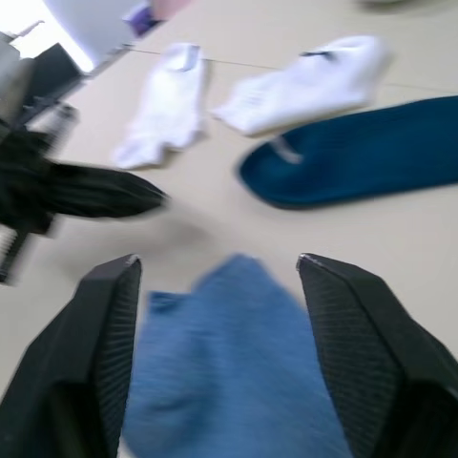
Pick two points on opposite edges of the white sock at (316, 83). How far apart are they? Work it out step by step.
Actual span ≈ 14.9 cm
Opposite edges: (216, 117), (386, 60)
Apparent span = √((386 - 216)² + (117 - 60)²) = 179 px
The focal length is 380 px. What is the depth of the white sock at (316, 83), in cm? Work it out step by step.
Depth = focal length × actual span / apparent span = 380 × 14.9 / 179 = 31.6 cm
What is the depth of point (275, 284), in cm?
19.7
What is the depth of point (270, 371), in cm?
17.2
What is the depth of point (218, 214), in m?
0.270
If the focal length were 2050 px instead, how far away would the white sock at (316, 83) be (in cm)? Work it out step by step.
Depth = focal length × actual span / apparent span = 2050 × 14.9 / 179 = 170.6 cm
